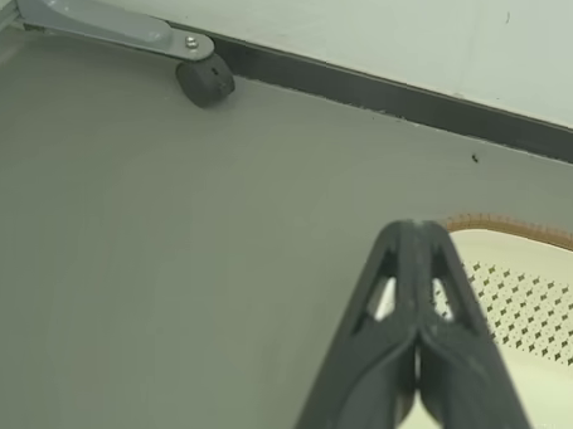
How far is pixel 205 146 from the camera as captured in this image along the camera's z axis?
2.293 ft

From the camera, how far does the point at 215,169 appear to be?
67.8 centimetres

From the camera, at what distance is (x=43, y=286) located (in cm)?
58.4

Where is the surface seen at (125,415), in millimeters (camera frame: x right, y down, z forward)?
(-123, 159, 509)

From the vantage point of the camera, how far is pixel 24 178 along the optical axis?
26.05 inches

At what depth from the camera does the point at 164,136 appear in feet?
2.317

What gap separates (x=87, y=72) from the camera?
766 mm

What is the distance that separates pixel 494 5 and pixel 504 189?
202 mm

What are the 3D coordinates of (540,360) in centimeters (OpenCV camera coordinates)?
(22.9, 13.3, 52.1)

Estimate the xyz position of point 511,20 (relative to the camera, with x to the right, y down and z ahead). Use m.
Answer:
(0.233, -0.203, 0.607)

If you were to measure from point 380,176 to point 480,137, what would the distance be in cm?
14.3

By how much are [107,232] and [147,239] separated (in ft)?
0.126

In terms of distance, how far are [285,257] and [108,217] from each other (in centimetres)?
17.4

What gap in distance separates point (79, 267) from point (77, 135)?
0.171 meters

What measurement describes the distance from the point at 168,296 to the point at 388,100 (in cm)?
34.2

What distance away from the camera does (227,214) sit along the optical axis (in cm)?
63.8

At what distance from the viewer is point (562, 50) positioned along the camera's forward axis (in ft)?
2.004

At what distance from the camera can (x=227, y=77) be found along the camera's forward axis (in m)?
0.723
